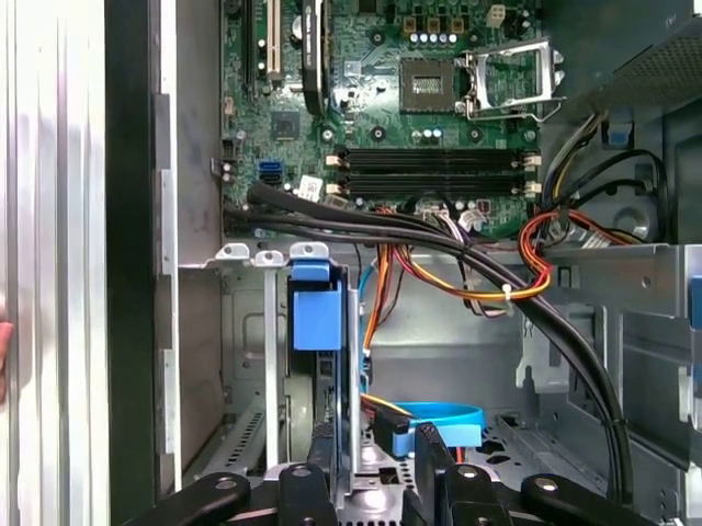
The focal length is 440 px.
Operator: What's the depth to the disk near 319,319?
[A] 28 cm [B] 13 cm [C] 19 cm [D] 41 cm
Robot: [C] 19 cm
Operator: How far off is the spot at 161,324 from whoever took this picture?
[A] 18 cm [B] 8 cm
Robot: [A] 18 cm
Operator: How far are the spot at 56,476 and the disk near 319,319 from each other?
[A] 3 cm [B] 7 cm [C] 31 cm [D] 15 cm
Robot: [C] 31 cm
